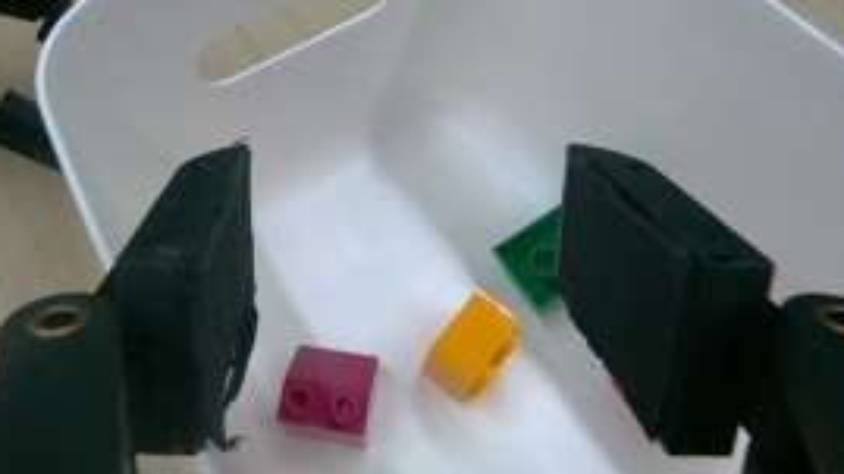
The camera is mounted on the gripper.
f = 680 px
To look directly at the white bin at column 556, row 32, should a person sharing the camera's viewpoint turn left or right? Answer: right
Is the white bin at column 556, row 32 neither left of the centre nor in the exact middle of the photo? Answer: yes
